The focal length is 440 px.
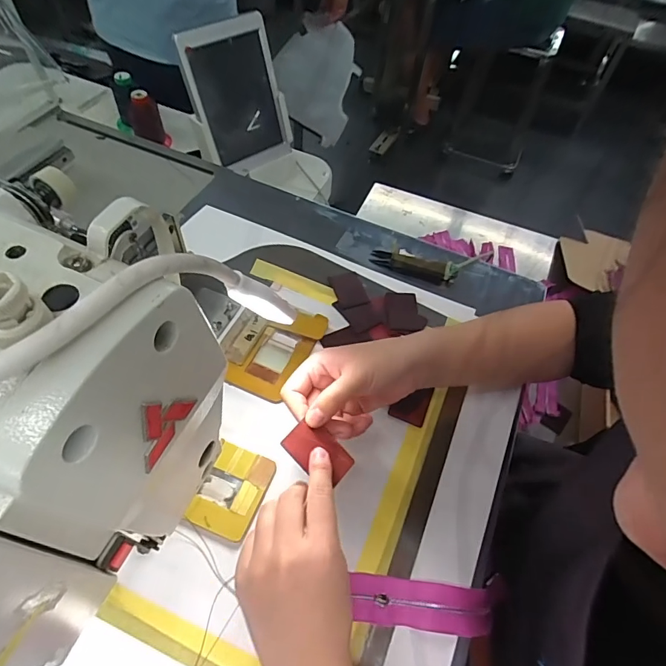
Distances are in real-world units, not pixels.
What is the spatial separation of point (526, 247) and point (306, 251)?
65.4cm

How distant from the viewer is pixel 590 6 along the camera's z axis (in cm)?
174.5

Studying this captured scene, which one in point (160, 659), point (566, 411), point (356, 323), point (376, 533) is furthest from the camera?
point (566, 411)

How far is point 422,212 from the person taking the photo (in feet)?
3.29

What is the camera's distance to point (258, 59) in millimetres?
716

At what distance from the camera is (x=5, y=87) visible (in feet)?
2.82

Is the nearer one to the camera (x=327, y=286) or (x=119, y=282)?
(x=119, y=282)

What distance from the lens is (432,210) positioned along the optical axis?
1.01 meters

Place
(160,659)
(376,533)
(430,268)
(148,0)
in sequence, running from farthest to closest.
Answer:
(148,0) > (430,268) > (376,533) > (160,659)

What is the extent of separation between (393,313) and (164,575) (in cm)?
32.5

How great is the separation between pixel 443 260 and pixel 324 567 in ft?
1.28

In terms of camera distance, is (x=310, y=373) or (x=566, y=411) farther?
(x=566, y=411)

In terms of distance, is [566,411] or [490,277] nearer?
[490,277]

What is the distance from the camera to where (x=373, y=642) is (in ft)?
1.08

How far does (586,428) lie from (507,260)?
14.37 inches

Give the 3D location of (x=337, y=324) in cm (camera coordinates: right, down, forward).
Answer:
(0.5, -1.0, 48.4)

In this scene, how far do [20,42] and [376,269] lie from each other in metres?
0.84

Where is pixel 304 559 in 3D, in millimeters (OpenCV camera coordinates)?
(-16, 129, 252)

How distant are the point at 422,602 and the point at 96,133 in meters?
0.75

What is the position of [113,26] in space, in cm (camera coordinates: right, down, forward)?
(-50.2, -70.1, 101.5)

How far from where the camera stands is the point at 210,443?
0.949 feet

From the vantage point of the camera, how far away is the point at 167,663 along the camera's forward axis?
0.31 meters

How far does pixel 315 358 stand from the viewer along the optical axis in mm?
364
